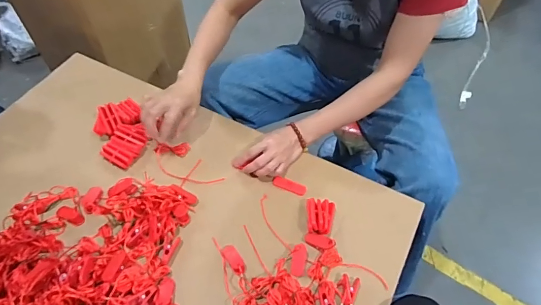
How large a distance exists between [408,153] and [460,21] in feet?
3.54

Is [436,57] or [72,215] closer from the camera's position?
[72,215]

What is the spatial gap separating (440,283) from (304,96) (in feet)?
1.97

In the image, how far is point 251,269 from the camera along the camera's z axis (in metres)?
0.60

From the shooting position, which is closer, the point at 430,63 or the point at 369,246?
the point at 369,246

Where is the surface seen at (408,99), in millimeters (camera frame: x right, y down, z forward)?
(298, -113, 812)

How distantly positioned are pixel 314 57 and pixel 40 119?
0.62m

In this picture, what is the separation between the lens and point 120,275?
21.82 inches

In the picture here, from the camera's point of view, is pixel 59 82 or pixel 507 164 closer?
pixel 59 82

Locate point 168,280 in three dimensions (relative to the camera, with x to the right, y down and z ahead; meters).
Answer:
(-0.156, 0.196, 0.578)

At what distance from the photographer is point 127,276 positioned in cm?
55.5

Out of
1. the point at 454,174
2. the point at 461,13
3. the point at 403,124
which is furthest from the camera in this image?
the point at 461,13

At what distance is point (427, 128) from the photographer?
0.74 m

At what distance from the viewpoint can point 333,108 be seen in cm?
70.5

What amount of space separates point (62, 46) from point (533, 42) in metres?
1.89

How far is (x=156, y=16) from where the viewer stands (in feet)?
3.52

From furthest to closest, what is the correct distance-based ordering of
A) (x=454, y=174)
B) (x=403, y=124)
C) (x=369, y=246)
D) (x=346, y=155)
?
(x=346, y=155) > (x=403, y=124) > (x=454, y=174) > (x=369, y=246)

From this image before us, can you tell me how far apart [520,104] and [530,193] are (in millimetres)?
346

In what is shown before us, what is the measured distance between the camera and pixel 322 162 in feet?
2.34

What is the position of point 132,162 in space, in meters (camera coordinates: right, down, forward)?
(-0.258, 0.019, 0.705)

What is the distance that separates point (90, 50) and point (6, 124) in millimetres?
317

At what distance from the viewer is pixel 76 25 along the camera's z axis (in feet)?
3.11

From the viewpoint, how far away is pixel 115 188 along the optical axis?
67.0 centimetres
